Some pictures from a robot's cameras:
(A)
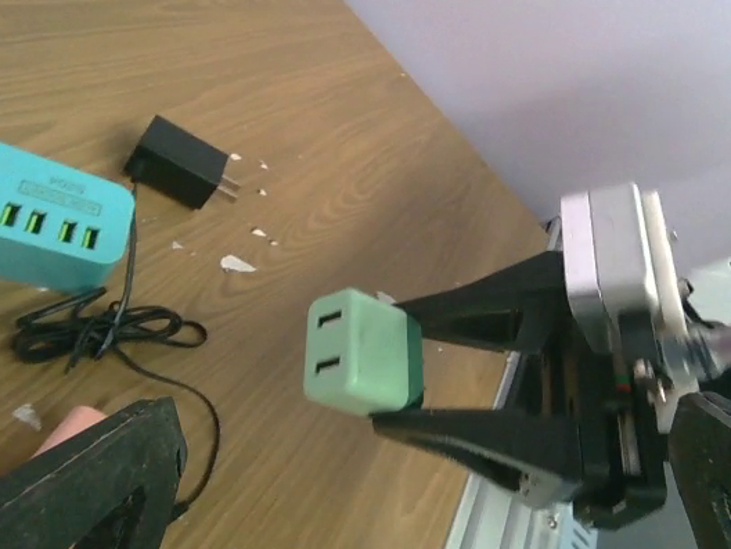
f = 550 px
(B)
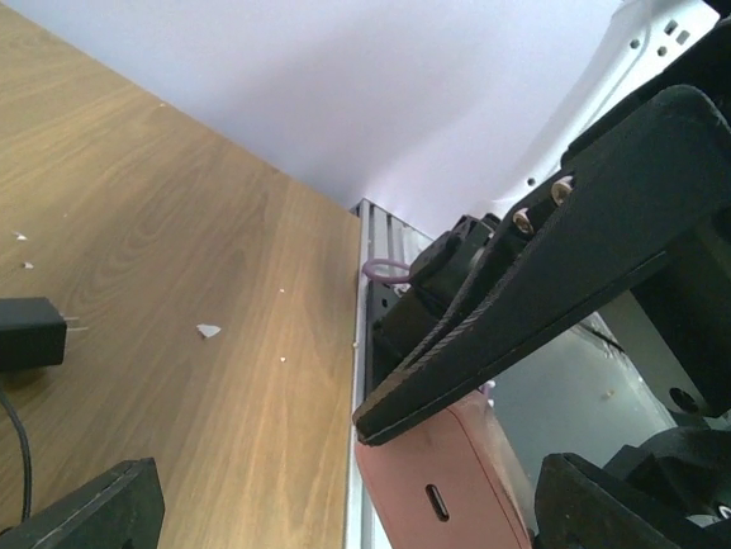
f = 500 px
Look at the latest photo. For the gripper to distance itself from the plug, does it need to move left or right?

right

